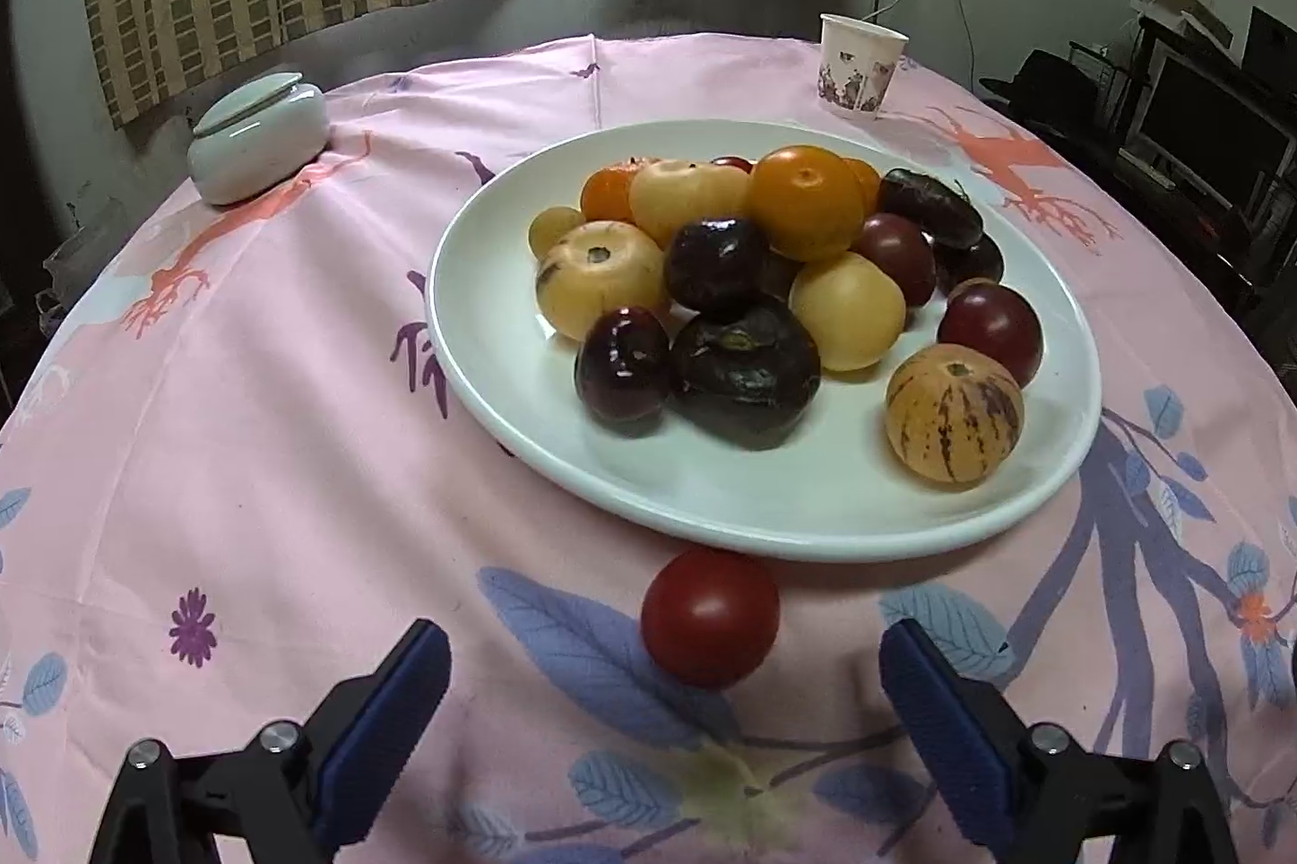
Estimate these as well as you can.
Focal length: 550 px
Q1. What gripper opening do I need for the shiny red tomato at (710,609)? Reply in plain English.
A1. The width of the shiny red tomato at (710,609) is 3.0 cm.

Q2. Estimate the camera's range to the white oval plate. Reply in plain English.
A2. The distance from the camera to the white oval plate is 15.1 cm.

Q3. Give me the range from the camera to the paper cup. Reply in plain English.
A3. The range from the camera to the paper cup is 31.4 cm.

